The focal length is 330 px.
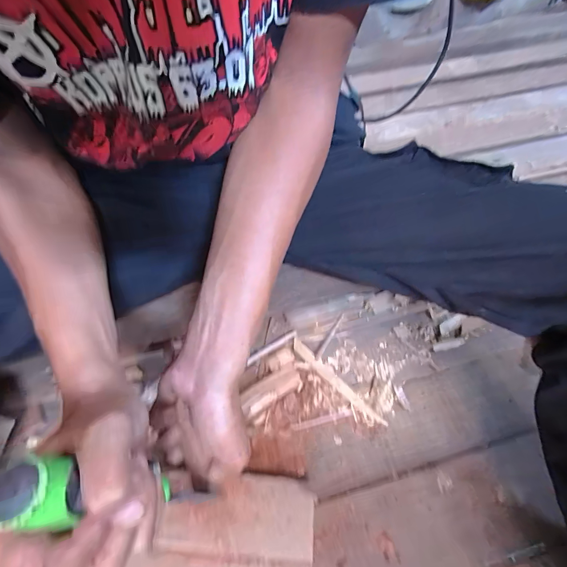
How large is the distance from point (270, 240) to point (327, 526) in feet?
1.13

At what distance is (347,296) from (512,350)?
0.26m

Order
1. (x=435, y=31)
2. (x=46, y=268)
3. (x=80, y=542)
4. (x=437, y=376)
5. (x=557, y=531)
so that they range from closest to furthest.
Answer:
(x=80, y=542), (x=46, y=268), (x=557, y=531), (x=437, y=376), (x=435, y=31)

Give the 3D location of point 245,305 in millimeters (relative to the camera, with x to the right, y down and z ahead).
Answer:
(-32, 19, 277)

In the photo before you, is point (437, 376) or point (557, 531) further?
point (437, 376)

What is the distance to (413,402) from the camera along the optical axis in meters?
0.47

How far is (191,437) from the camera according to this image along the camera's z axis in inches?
11.63

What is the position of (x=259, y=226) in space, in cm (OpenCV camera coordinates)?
(-2.0, -4.7, 27.4)

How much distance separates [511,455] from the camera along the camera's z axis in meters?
0.42

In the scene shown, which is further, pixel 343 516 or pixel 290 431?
pixel 290 431

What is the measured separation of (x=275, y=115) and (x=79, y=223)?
201mm

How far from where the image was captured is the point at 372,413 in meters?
0.46

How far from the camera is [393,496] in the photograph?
40.4 cm

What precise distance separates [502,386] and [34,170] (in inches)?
24.16

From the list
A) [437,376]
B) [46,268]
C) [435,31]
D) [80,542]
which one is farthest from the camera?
[435,31]

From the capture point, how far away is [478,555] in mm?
368

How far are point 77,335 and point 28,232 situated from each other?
0.10 metres

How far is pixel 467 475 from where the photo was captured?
40.9 centimetres

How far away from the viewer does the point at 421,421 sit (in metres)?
0.45

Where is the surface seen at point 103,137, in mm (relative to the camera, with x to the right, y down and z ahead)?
(-164, -134, 302)

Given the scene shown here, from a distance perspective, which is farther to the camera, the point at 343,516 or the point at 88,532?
the point at 343,516

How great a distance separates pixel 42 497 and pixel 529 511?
488 millimetres

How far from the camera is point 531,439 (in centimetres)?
42.4
